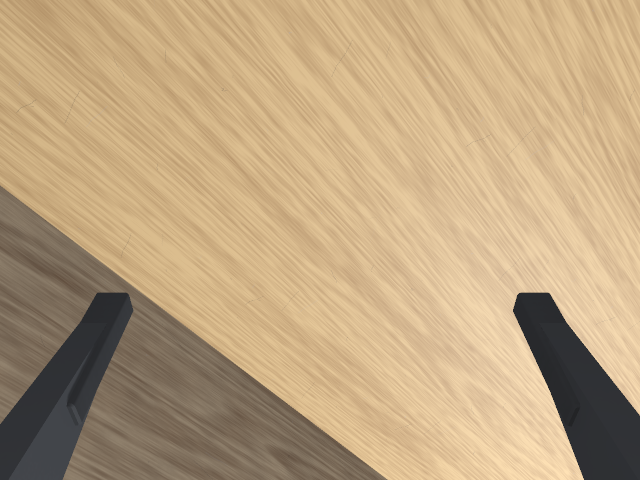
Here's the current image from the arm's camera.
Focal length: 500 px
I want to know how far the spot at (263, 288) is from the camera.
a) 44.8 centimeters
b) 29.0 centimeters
b) 29.0 centimeters
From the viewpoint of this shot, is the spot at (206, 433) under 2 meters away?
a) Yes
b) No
a) Yes
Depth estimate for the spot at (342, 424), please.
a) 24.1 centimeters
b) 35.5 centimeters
b) 35.5 centimeters
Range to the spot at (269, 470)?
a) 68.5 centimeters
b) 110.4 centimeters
a) 68.5 centimeters
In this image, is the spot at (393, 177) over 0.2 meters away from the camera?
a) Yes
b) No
a) Yes
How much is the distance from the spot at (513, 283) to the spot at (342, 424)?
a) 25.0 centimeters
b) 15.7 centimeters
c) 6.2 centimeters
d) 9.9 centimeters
b) 15.7 centimeters
